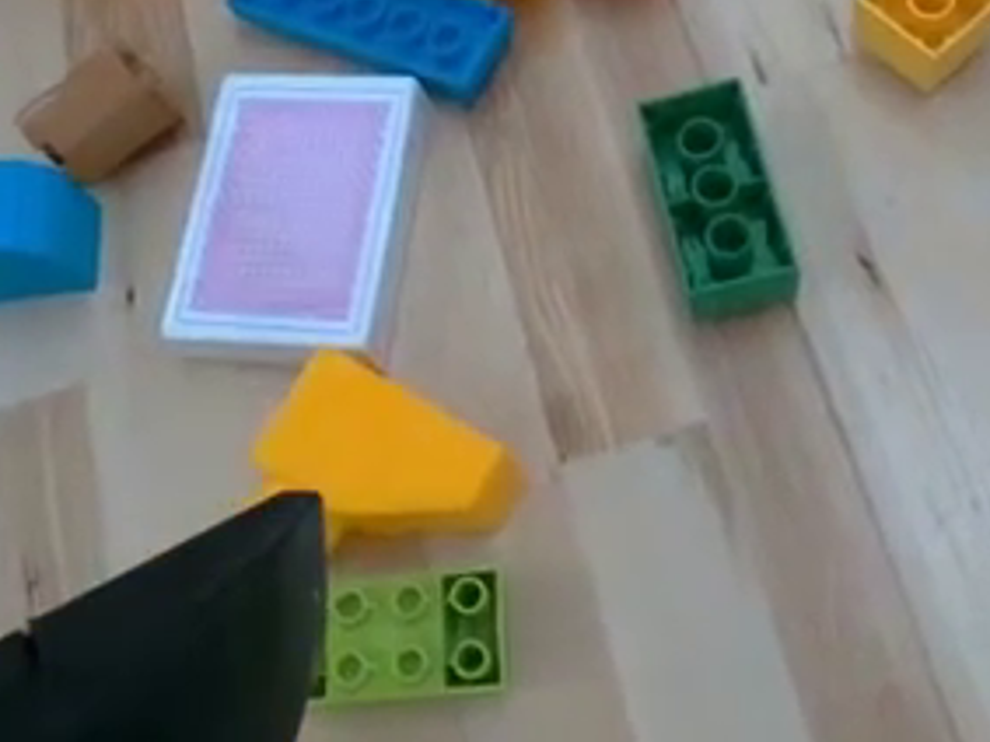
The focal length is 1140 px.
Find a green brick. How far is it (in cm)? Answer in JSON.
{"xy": [736, 274], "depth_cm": 32.5}
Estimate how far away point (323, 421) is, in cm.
30.9
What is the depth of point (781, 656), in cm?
30.0
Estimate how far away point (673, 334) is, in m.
0.336
